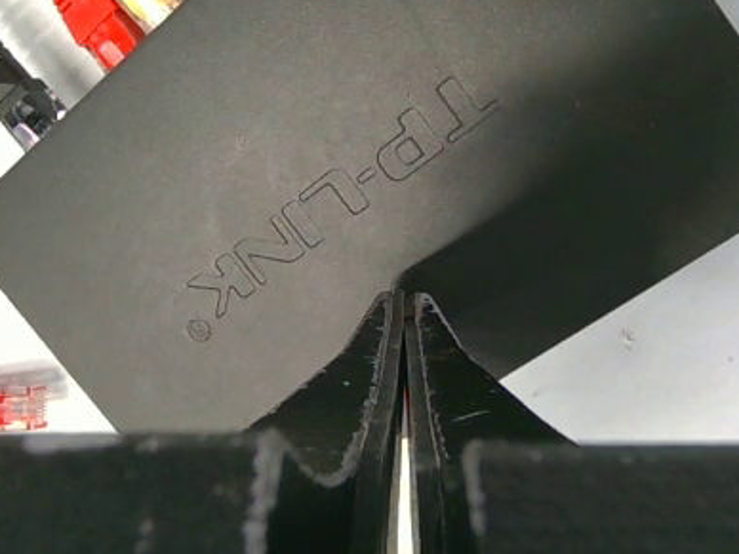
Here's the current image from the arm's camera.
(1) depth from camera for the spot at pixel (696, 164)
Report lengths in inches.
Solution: 5.2 inches
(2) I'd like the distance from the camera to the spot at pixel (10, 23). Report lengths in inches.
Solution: 7.2 inches
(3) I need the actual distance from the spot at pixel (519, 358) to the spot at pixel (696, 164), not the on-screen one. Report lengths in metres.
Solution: 0.051 metres
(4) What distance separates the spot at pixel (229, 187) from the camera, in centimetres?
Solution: 15.7 centimetres
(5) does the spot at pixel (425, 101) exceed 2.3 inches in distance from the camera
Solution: Yes
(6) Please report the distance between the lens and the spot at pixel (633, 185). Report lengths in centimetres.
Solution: 13.5 centimetres
